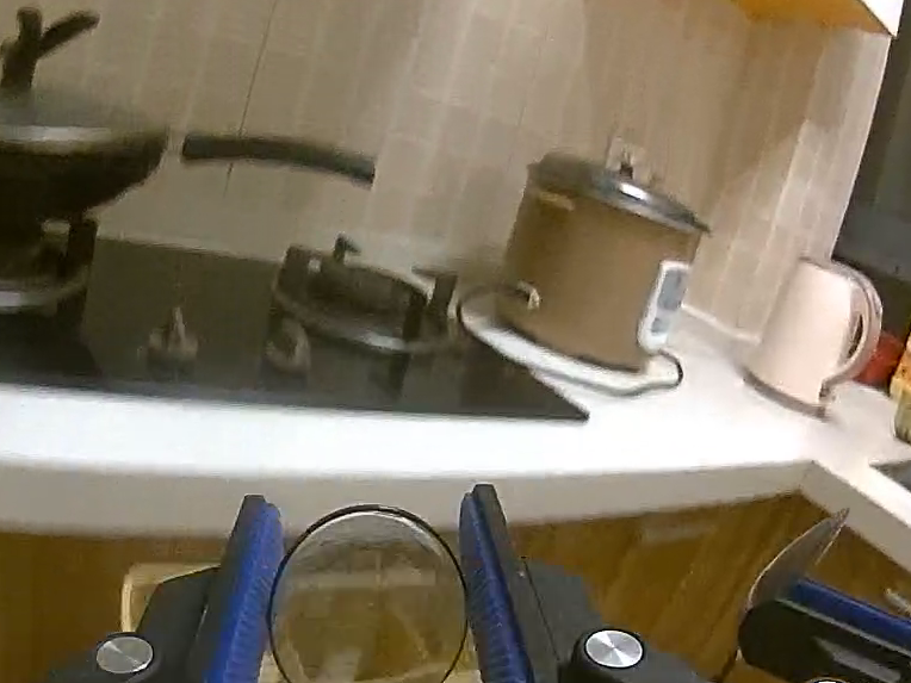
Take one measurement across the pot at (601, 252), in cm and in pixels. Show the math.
Real size ≈ 25.0 cm
Opposite edges: (512, 234), (685, 295)
Size in the image = √((685 - 512)² + (295 - 234)²) = 183 px
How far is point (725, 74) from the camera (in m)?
1.304
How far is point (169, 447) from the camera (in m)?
0.450
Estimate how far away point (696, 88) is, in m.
1.284
